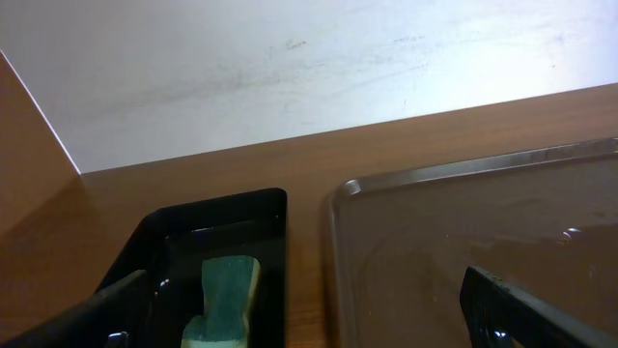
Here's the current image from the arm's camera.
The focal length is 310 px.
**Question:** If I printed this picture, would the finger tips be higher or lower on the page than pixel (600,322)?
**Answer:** higher

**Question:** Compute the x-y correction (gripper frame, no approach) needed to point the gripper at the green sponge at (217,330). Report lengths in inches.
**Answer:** left 2.9 in, down 5.8 in

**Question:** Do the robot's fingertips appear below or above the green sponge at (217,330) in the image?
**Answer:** above

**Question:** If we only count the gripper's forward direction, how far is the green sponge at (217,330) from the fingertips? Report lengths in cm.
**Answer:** ~9.7 cm

